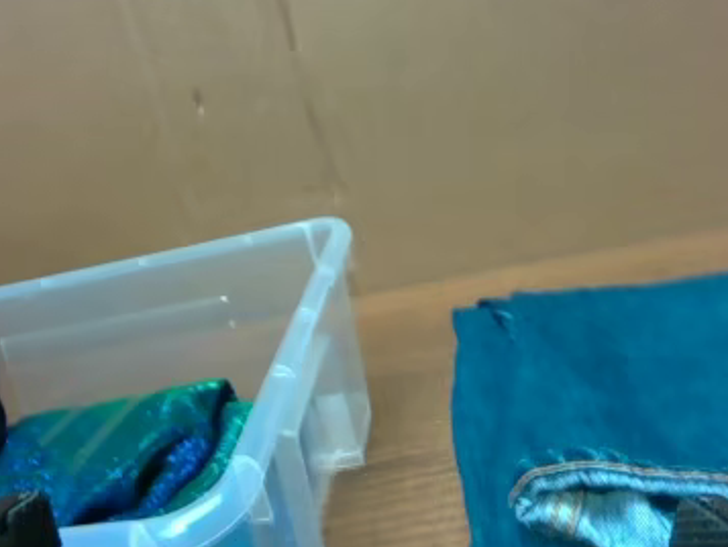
Question: When you look at this picture and think about how far things are from the camera, which would you say is nearer, the point at (594,543) or the point at (288,252)?
A: the point at (288,252) B: the point at (594,543)
Answer: B: the point at (594,543)

Question: Depth estimate for the point at (292,145), please.
A: 45.1 inches B: 24.0 inches
Answer: B: 24.0 inches

Question: Estimate the distance from the camera to the point at (260,335).
A: 137.3 inches B: 36.3 inches C: 70.6 inches D: 18.7 inches
Answer: D: 18.7 inches

Question: Estimate how far from the lens the point at (500,47) is.
A: 6.0 inches B: 22.2 inches C: 11.6 inches
Answer: B: 22.2 inches

Question: How long would a straight line from the point at (260,335) to the point at (292,145) be?
A: 8.3 inches B: 17.5 inches C: 4.0 inches D: 1.9 inches
Answer: A: 8.3 inches

Question: Looking at this photo, is the point at (39,294) farther from the camera than the point at (349,109)?
A: Yes B: No
Answer: B: No

Question: Measure how far the point at (500,47) and the point at (349,109) are from each other.
A: 11.0 inches B: 7.8 inches C: 5.5 inches
Answer: C: 5.5 inches

Question: Can you measure the point at (594,543) to the point at (39,294)?
A: 16.3 inches B: 71.3 inches C: 34.1 inches
Answer: A: 16.3 inches

